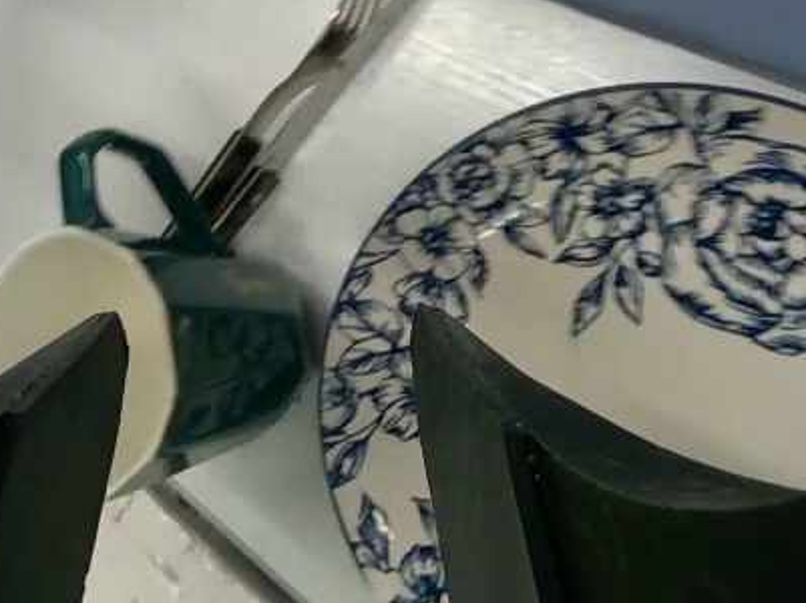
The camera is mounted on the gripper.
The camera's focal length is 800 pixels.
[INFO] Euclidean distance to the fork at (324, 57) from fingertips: 19.7 centimetres
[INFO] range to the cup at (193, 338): 23.2 centimetres
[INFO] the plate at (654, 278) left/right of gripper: Right
